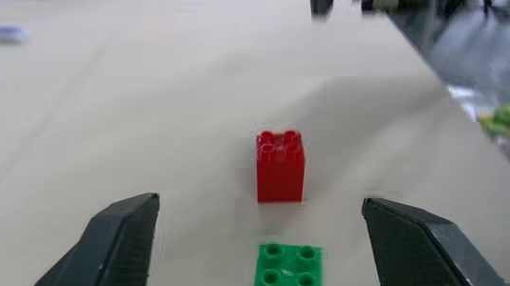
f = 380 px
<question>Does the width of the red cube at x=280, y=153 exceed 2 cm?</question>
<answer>Yes.</answer>
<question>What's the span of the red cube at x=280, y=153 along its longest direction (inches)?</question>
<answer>1.9 in.</answer>
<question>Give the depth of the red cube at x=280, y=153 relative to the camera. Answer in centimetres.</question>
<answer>25.0 cm.</answer>
